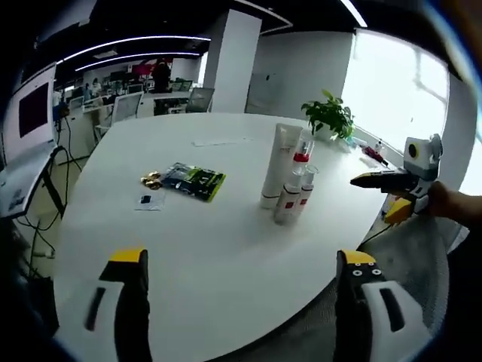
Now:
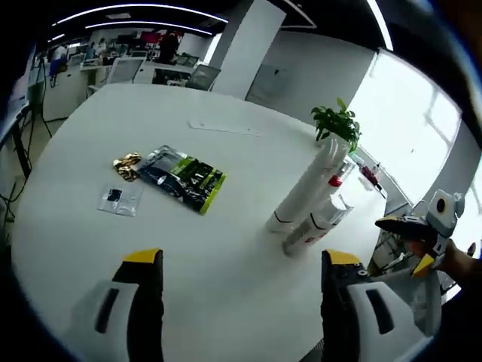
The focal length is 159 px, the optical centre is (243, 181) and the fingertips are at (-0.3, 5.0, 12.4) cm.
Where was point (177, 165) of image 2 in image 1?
[188, 174]
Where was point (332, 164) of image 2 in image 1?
[287, 144]
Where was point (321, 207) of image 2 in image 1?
[287, 177]
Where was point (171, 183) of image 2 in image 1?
[185, 186]
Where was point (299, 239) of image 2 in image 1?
[280, 206]
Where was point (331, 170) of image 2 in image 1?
[290, 149]
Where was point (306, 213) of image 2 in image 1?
[281, 186]
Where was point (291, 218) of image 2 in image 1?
[273, 193]
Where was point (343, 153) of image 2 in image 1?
[300, 133]
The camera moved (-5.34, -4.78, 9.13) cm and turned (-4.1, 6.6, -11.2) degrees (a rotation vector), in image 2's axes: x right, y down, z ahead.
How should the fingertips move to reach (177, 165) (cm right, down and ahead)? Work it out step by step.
Match in image 1: (188, 174)
Lens distortion: small
Corrected for the turn = (188, 174) rotated by (4.1, -6.6, 11.2) degrees = (170, 149)
Shift in y = 149 − 165 = -16 px
Pixels from centre = 149 − 181 = -32 px
Depth = (focal length × move down − pixels from centre × move ahead) / shift = (159 × (-4.78) − (-32) × 9.13) / (-16) = (-760.02 − (-292.16)) / (-16) = -467.86 / (-16) = 29.2 cm
Right of the camera ≈ -13.0 cm
Down from the camera ≈ -3.0 cm
Offset = (right, down, depth) − fingertips = (-13.0, -3.0, 29.2) − (-0.3, 5.0, 12.4) = (-12.7, -8.0, 16.8) cm
Between the fingers? no
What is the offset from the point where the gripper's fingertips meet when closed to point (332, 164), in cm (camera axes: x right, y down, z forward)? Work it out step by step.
Match in image 1: (287, 144)
Lens distortion: too large to triangulate
Depth ≈ 18.5 cm
Right of the camera ≈ 11.6 cm
Down from the camera ≈ -2.2 cm
Offset = (right, down, depth) − fingertips = (11.6, -2.2, 18.5) − (-0.3, 5.0, 12.4) = (11.9, -7.2, 6.1) cm
Between the fingers? no
